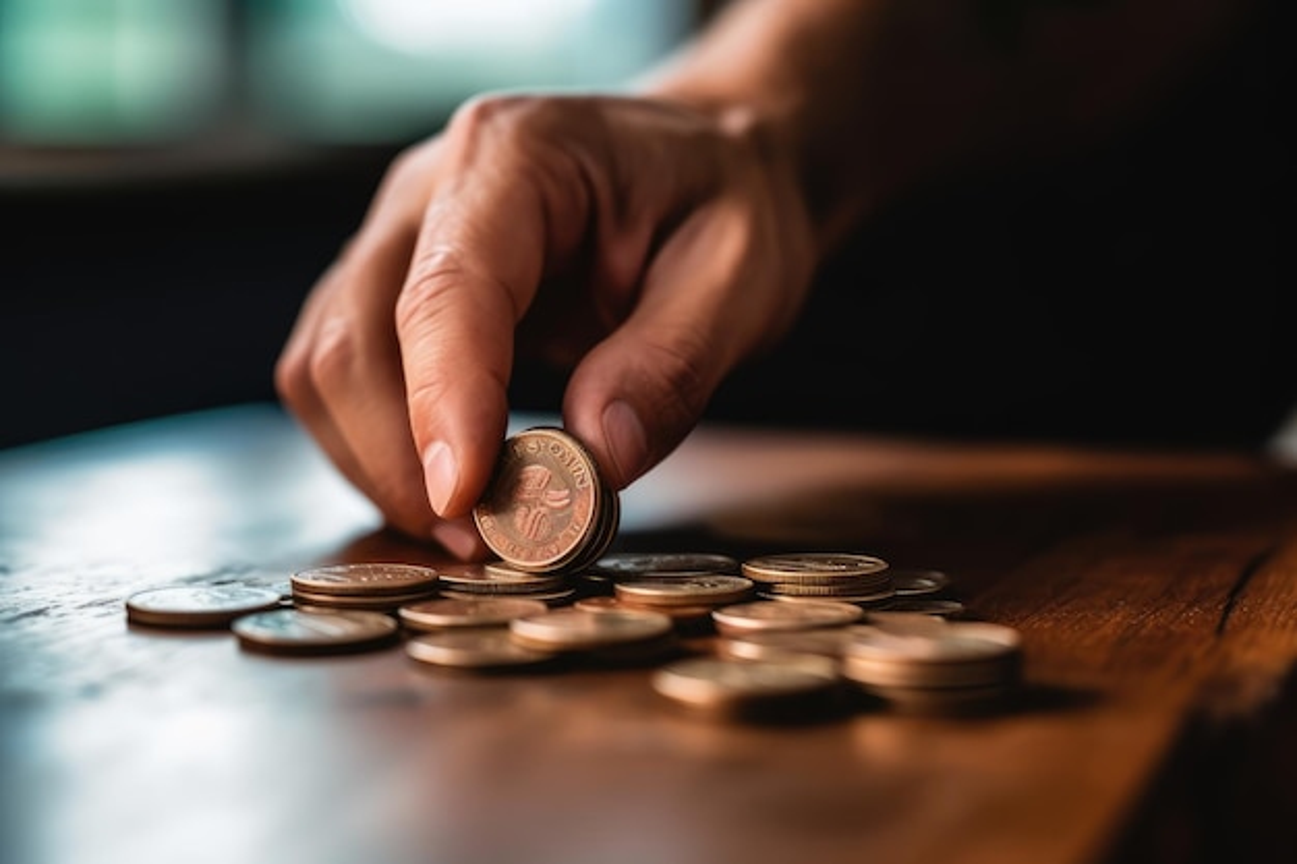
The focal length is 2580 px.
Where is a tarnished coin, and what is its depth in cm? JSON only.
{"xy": [742, 680], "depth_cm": 34.2}
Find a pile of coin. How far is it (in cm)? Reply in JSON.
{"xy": [935, 664], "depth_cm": 34.2}
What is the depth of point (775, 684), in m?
0.339
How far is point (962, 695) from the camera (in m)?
0.343
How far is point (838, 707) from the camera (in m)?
0.344
